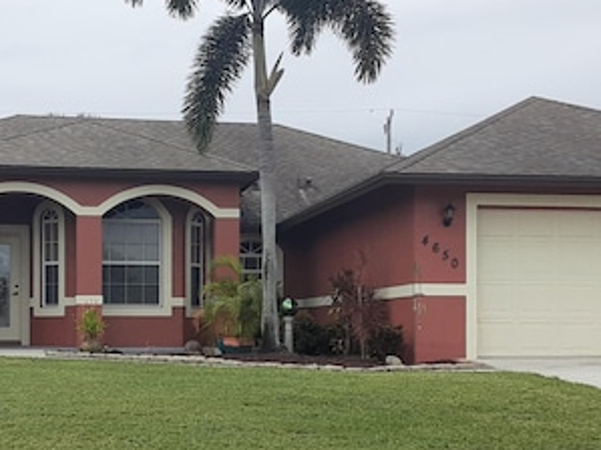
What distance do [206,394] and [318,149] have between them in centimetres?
1518

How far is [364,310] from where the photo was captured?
1564 centimetres

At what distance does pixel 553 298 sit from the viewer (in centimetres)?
1570

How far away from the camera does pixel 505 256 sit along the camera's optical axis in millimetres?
15682

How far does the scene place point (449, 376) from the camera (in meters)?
11.7

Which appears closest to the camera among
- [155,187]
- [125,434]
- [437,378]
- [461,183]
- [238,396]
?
[125,434]

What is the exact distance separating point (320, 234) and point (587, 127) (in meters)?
5.54

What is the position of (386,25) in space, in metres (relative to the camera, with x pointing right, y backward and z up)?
(1.49, -17.55, 3.49)

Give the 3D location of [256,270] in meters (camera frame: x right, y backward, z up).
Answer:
(-0.96, -20.64, -0.98)

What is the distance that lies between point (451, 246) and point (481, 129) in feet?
9.58

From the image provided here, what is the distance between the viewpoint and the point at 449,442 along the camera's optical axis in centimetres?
757

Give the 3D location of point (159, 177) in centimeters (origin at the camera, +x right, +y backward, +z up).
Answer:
(-264, -1803, 88)

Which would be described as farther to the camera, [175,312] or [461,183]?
[175,312]

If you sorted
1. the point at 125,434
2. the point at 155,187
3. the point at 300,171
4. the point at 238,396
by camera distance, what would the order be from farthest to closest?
the point at 300,171
the point at 155,187
the point at 238,396
the point at 125,434

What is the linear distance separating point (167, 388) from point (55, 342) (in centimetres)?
878

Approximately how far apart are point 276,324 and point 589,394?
7.46 meters

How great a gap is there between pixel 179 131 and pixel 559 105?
27.4 ft

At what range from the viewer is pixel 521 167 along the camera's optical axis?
50.9 feet

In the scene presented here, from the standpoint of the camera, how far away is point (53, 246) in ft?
61.6

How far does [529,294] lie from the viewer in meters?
15.7

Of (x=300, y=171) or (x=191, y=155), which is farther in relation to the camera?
(x=300, y=171)

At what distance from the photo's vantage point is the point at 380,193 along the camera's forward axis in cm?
1648

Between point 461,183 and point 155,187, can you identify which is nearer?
point 461,183
